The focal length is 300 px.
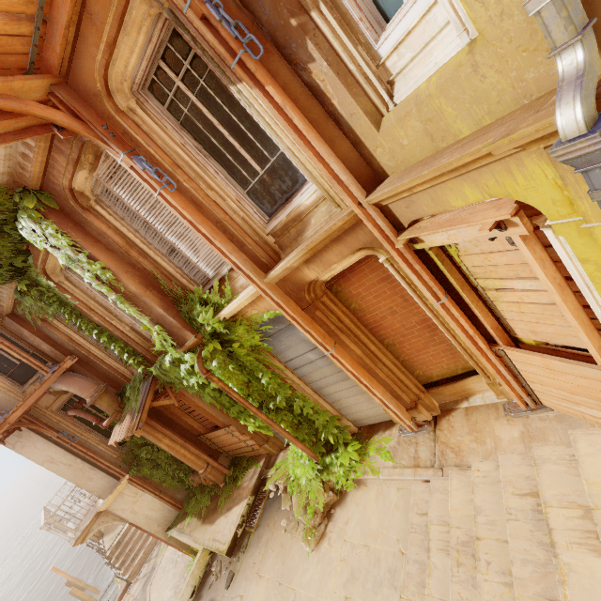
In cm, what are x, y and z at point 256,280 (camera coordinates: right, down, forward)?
(-74, -34, 507)

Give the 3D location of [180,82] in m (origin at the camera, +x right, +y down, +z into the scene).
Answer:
(-1.66, -3.02, 4.16)

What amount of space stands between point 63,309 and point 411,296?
27.5ft

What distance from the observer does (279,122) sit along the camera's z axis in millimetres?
3486

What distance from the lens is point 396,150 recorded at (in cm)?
327

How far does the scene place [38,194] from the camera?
5363mm

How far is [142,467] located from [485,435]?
10.9 m

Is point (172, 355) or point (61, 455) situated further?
point (61, 455)

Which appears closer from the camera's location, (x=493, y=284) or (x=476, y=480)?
(x=493, y=284)

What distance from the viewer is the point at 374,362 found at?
5.96 meters

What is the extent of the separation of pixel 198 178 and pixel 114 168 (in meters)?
1.95

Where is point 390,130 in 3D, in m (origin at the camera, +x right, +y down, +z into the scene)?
(0.93, -1.77, 3.12)

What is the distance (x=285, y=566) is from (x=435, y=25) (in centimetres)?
914

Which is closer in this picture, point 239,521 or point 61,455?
point 239,521

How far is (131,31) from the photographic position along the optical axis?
3695mm

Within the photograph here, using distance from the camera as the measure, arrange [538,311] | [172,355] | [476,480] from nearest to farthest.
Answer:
[538,311]
[476,480]
[172,355]

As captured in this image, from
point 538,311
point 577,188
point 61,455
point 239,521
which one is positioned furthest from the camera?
point 61,455

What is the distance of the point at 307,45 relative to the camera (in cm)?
300

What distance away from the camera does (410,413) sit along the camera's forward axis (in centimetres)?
641

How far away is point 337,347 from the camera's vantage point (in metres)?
5.73

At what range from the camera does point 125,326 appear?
7.91 meters

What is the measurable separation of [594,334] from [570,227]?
1668 millimetres

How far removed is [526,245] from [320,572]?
686cm
